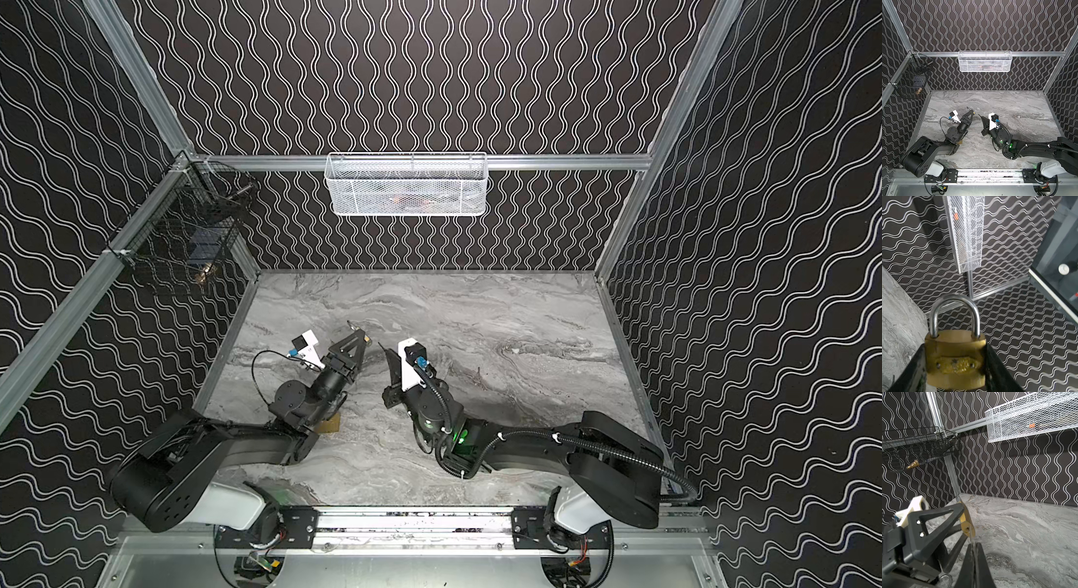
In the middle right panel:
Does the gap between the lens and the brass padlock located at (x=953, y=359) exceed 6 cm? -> yes
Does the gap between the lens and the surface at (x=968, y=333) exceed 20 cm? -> no
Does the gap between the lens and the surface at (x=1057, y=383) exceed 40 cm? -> yes
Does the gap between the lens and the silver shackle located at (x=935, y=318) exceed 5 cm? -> yes
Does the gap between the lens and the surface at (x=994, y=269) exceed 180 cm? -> no
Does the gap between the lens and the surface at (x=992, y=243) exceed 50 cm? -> yes
